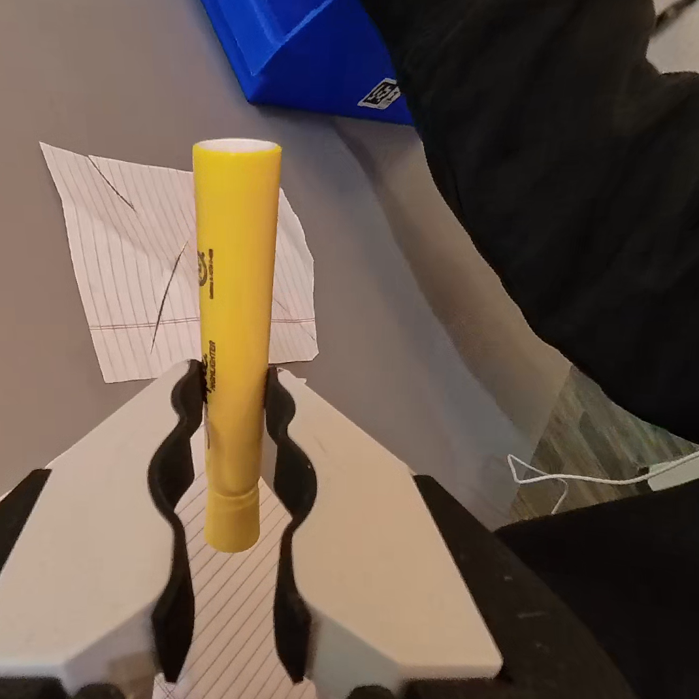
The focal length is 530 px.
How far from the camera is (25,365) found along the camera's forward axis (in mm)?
201

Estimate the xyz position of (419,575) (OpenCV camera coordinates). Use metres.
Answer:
(0.009, 0.033, 0.075)

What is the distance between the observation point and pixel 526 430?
0.49 metres

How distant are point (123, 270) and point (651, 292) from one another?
282 mm

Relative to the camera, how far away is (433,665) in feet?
0.21

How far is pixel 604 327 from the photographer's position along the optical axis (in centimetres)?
34.8

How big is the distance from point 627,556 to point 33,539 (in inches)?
11.02

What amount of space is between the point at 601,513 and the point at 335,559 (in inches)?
11.24

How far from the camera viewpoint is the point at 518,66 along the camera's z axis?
0.31 m

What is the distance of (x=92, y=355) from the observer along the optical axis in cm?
22.5

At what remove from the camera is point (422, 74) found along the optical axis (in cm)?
32.4

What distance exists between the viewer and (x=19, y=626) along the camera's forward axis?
56 millimetres

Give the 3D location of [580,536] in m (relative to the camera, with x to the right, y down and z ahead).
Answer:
(0.121, 0.106, 0.310)

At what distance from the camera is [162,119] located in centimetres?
32.1

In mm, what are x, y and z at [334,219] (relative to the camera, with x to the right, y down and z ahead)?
(-18, -92, 410)
